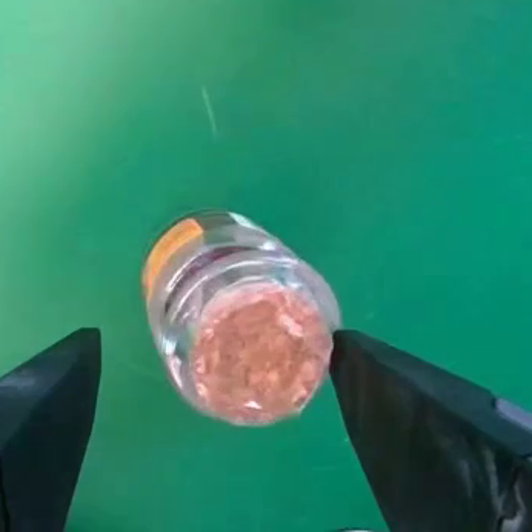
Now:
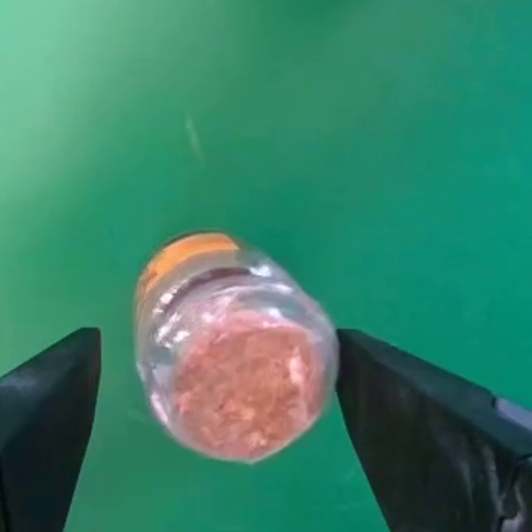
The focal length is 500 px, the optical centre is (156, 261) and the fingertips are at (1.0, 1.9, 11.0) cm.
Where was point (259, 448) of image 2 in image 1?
[268, 412]
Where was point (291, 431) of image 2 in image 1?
[298, 396]
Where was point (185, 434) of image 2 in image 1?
[198, 400]
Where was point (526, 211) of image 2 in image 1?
[531, 185]
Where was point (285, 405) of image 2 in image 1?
[292, 372]
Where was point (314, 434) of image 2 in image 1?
[317, 401]
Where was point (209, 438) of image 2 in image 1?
[221, 404]
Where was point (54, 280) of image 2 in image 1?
[69, 262]
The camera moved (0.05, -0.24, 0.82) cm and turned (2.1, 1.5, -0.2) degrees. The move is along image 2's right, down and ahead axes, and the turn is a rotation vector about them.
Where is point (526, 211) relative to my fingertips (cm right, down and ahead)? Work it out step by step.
Match in image 1: (531, 185)
Lens distortion: small
With the camera's turn undone = (531, 185) rotated by (-2.1, -1.5, 0.2) degrees = (509, 206)
Shift in x = 509 - 526 = -17 px
Pixels from centre = 509 - 156 = 353 px
Depth = (focal length · move right - pixels from centre · move ahead) / shift = (500 · 0.05 - 353 · 0.82) / (-17) = (25 - 289.46) / (-17) = -264.46 / (-17) = 15.6 cm
Right of the camera = (x - centre x) · depth / focal length = (526 - 156) · 15.6 / 500 = 11.5 cm
Down from the camera = (y - centre y) · depth / focal length = (211 - 261) · 15.6 / 500 = -1.6 cm
Offset = (right, down, depth) - fingertips = (11.5, -1.6, 15.6) - (1.0, 1.9, 11.0) = (10.5, -3.5, 4.6) cm
Is that point where the fingertips would close? no
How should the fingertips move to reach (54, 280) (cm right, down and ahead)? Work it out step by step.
Match in image 1: (69, 262)
Lens distortion: small
With the camera's turn undone = (69, 262) rotated by (-2.1, -1.5, 0.2) degrees = (55, 280)
Shift in x = 55 - 54 = 1 px, too small to triangulate
Depth ≈ 14.5 cm
Right of the camera = (x - centre x) · depth / focal length = (54 - 156) · 14.5 / 500 = -3.0 cm
Down from the camera = (y - centre y) · depth / focal length = (280 - 261) · 14.5 / 500 = 0.6 cm
Offset = (right, down, depth) - fingertips = (-3.0, 0.6, 14.5) - (1.0, 1.9, 11.0) = (-4.0, -1.3, 3.5) cm
Is that point where the fingertips would close? no
